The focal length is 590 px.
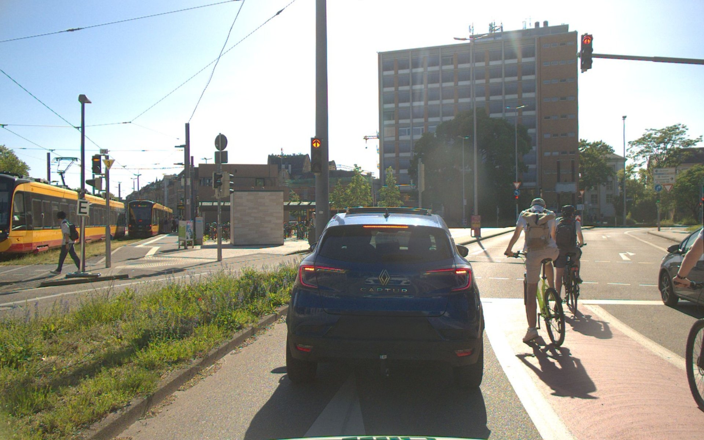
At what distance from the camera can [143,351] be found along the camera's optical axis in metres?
5.87

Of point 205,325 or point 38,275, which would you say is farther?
point 38,275

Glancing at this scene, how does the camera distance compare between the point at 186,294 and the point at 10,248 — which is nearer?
the point at 186,294

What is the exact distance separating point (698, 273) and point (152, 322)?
5811 mm

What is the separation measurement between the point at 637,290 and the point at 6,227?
75.5ft

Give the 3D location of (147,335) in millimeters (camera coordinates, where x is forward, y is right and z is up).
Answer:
(6430, -2285, -1234)

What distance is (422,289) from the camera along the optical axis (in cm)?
496

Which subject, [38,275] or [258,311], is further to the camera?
[38,275]

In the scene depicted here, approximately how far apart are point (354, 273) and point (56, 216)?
12.9 meters

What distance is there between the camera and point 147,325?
6.96 meters

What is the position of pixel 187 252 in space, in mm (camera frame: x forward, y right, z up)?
(25466, -7306, -1488)

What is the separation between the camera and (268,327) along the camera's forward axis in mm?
7987

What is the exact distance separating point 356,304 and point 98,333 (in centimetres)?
347

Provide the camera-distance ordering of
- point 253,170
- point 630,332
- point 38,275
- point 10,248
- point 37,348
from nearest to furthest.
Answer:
1. point 37,348
2. point 630,332
3. point 38,275
4. point 10,248
5. point 253,170

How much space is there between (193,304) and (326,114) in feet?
23.6

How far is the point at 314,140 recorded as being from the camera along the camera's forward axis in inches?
552

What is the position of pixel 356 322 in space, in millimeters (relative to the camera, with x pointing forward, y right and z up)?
(4756, -13, -815)

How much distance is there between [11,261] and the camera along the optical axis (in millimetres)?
24307

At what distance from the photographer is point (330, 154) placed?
14.5 m

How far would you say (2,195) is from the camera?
79.5 feet

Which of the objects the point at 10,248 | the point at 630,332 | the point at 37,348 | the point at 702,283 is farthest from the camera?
the point at 10,248

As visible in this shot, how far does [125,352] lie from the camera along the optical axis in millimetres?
5929

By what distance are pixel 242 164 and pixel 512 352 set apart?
65.0m
